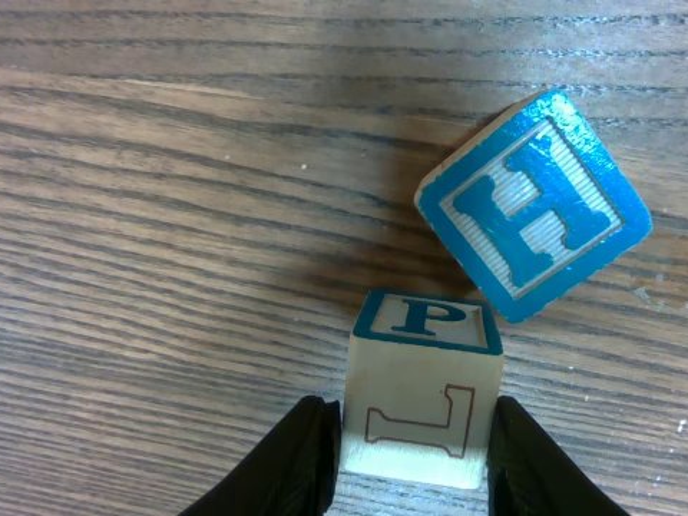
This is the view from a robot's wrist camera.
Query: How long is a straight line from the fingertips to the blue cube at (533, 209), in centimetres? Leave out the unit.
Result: 5
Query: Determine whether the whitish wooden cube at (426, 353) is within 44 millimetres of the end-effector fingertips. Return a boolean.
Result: True
